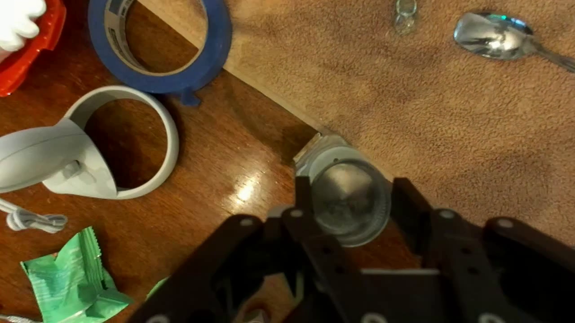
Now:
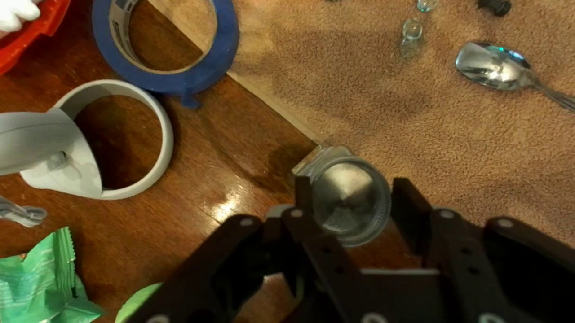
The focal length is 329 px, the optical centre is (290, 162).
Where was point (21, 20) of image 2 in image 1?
[23, 39]
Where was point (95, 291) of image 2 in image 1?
[123, 282]
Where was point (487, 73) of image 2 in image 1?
[488, 43]
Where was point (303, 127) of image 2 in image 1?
[303, 114]
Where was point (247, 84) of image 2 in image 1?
[244, 77]
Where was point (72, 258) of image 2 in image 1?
[99, 254]
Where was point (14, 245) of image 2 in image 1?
[46, 245]
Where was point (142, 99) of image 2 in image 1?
[144, 101]
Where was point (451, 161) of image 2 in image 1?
[453, 137]
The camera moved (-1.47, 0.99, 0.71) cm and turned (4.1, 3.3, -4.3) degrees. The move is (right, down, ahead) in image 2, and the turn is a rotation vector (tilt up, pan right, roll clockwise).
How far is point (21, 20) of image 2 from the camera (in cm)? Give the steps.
In image 1: (23, 39)
Lens distortion: small
Without the rotation = (23, 39) rotated by (-4.1, -3.3, 4.3) degrees = (7, 39)
Disparity in y = 39 - 20 = 19 px
Pixels from centre = 39 - 162 = -123 px
Depth = (focal length * move down - pixels from centre * move ahead) / disparity = (329 * 0.99 - (-123) * 0.71) / 19 = (325.71 - (-87.33)) / 19 = 413.04 / 19 = 21.7 cm
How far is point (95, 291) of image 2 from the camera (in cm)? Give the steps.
In image 1: (123, 282)
Lens distortion: small
Without the rotation = (123, 282) rotated by (-4.1, -3.3, 4.3) degrees = (83, 299)
Disparity in x = 83 - 95 = -12 px
Pixels from centre = 83 - 290 = -207 px
Depth = (focal length * move right - pixels from centre * move ahead) / disparity = (329 * (-1.47) - (-207) * 0.71) / (-12) = (-483.63 - (-146.97)) / (-12) = -336.66 / (-12) = 28.1 cm
